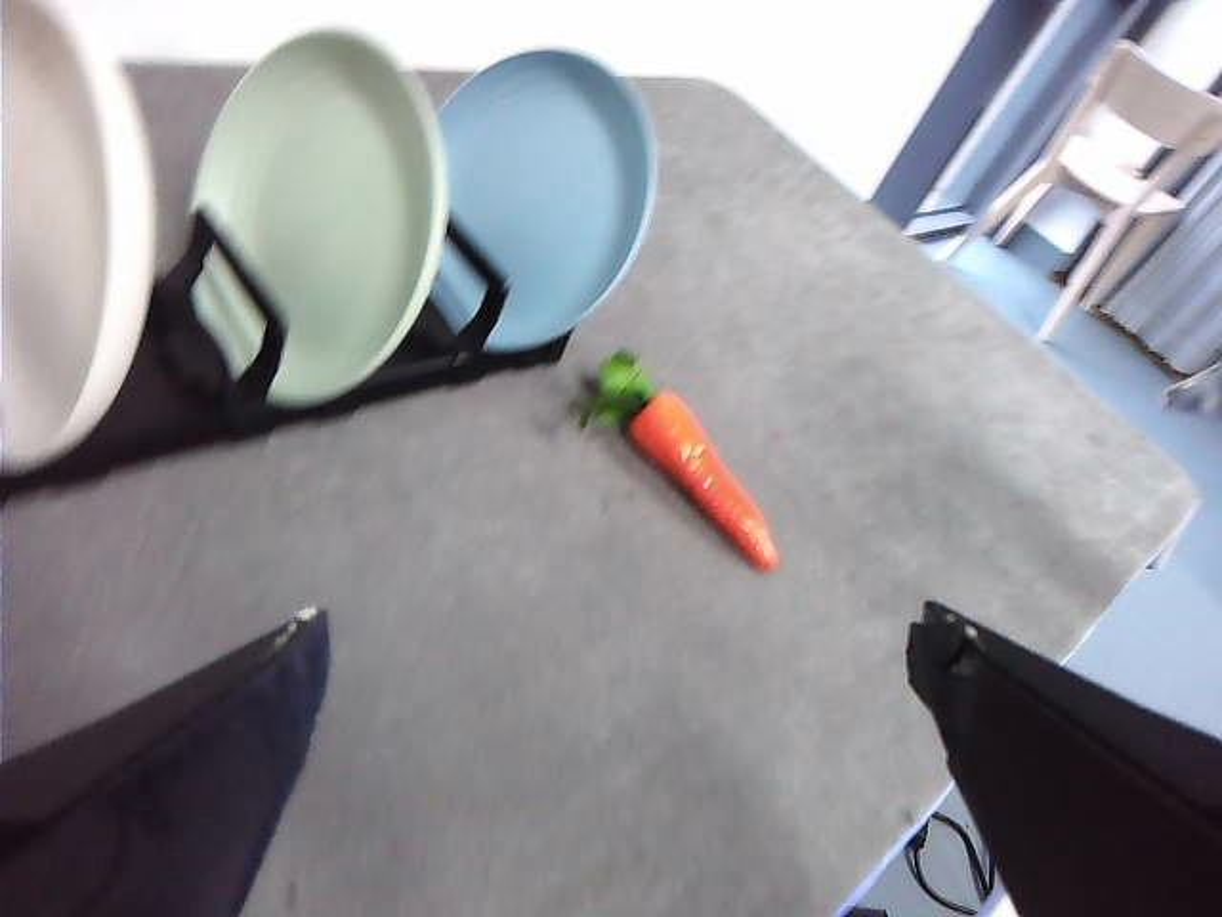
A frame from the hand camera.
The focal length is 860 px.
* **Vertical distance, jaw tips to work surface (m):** 0.29
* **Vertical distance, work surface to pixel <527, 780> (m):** 0.00
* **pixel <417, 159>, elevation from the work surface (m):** 0.15
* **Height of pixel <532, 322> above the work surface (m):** 0.06
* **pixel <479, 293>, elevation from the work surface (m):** 0.05
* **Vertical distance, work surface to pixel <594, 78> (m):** 0.17
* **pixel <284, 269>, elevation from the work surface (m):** 0.05
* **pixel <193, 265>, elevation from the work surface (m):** 0.03
